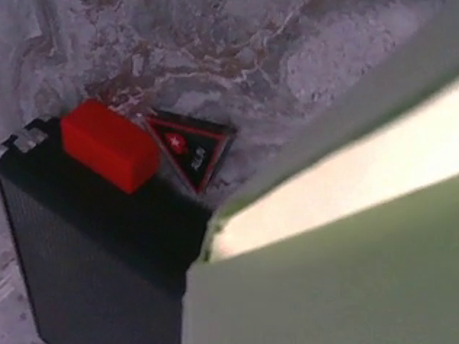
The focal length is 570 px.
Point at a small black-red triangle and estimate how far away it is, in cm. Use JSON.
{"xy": [196, 145], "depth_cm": 33.2}
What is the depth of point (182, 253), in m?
0.354
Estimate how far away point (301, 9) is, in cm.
24.1
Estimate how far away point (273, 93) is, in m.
0.282
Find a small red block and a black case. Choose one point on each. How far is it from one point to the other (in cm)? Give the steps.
Small red block: at (103, 140), depth ≈ 36.1 cm
Black case: at (106, 254), depth ≈ 36.8 cm
Difference in the image plane ≈ 7.3 cm
Depth difference = 36.8 - 36.1 = 0.7 cm
Straight-line distance = √(difference in the image plane² + depth difference²) = √(7.3² + 0.7²) = 7.3 cm
